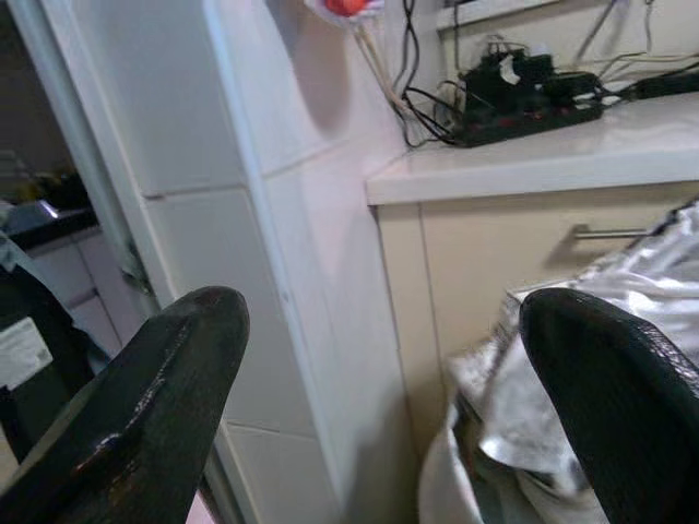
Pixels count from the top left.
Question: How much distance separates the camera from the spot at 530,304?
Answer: Around 100 mm.

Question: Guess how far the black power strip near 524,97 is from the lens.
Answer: 748 mm, roughly.

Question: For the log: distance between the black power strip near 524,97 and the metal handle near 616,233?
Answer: approx 349 mm

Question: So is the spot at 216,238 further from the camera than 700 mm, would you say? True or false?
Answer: false

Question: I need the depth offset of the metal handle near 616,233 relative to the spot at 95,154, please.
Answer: The metal handle near 616,233 is farther by 84 mm.

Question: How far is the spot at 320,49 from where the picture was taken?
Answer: The depth is 486 mm.

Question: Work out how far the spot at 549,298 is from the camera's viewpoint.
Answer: Depth: 94 mm.

